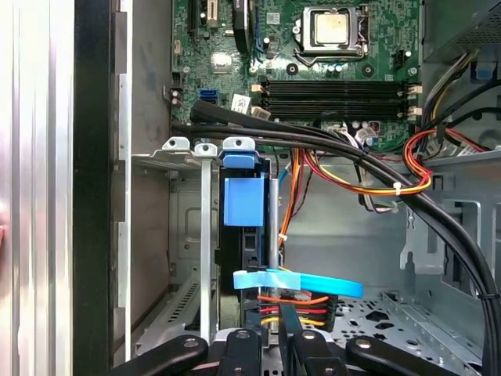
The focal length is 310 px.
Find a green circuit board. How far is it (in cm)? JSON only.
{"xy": [394, 19], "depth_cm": 30.4}
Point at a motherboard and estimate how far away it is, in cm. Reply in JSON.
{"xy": [300, 62], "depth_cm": 30.6}
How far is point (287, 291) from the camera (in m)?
0.185
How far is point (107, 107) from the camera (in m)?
0.152
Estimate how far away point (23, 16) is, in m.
0.327
